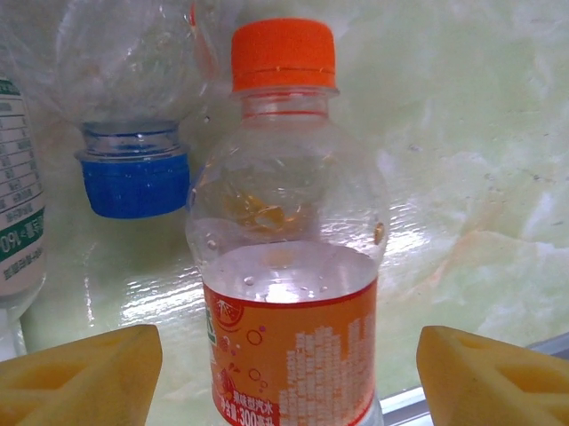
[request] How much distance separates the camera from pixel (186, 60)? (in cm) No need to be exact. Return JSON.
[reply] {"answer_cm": 11}
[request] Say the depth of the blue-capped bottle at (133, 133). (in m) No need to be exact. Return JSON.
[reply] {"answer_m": 0.10}
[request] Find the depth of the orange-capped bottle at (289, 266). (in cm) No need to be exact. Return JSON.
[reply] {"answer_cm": 9}
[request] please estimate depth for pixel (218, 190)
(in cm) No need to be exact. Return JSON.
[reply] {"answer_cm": 9}
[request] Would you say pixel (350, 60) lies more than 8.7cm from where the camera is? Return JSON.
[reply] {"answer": true}
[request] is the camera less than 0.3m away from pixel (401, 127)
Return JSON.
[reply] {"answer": true}
